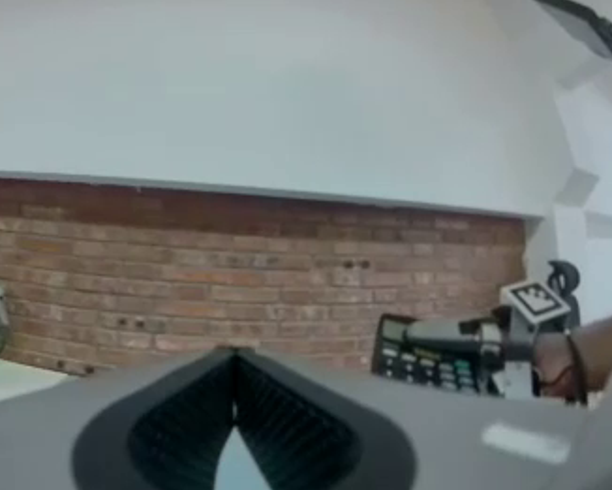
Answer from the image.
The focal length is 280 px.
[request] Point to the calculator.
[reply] (434, 359)
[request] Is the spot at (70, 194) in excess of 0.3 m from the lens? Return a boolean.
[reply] True
